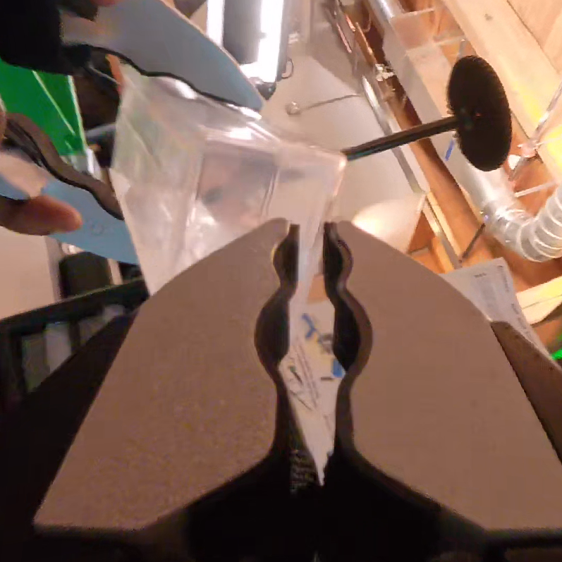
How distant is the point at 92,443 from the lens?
76 mm

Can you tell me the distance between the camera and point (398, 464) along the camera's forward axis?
7.1cm

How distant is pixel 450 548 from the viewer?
6.4cm

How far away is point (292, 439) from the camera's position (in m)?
0.423

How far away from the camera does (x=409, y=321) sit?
9.4cm

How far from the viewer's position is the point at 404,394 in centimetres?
8.1

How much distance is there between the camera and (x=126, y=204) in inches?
8.03
